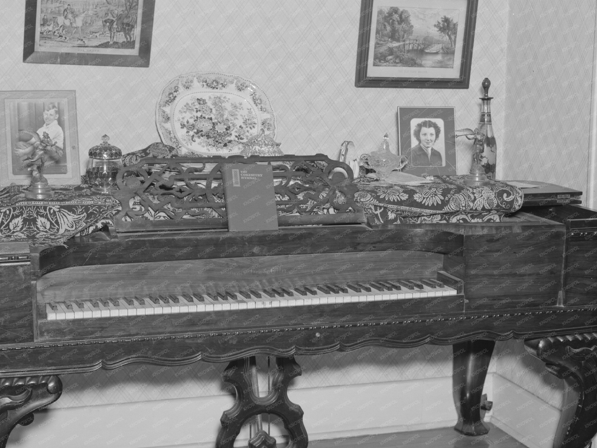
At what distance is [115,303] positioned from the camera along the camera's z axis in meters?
2.69

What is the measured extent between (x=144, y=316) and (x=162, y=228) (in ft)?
0.91

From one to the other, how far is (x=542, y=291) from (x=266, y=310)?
3.09 feet

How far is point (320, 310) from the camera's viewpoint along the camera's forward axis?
280 centimetres

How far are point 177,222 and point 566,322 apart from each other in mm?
1345

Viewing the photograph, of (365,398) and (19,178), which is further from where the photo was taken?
(365,398)

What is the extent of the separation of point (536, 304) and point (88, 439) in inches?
72.1

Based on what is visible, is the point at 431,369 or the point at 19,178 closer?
the point at 19,178

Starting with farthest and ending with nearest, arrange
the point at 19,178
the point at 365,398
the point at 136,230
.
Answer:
1. the point at 365,398
2. the point at 19,178
3. the point at 136,230

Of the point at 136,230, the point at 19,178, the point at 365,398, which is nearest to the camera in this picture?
the point at 136,230

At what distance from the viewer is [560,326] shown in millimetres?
3026

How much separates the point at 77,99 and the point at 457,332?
166 centimetres

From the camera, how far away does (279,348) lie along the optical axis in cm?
278

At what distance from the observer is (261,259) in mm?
2943

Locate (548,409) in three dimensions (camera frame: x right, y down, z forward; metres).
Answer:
(1.02, 0.75, 3.66)

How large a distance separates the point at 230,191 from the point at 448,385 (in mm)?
1696

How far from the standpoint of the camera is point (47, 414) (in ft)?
11.5

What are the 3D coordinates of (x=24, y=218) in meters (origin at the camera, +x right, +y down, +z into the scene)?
(-0.81, -0.02, 2.63)

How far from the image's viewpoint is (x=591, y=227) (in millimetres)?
2983

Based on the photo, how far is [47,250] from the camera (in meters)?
2.55

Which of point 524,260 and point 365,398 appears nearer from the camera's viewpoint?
point 524,260

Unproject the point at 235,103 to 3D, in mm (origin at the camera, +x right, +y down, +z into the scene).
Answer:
(-249, -470, 3508)

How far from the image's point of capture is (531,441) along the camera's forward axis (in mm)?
3772
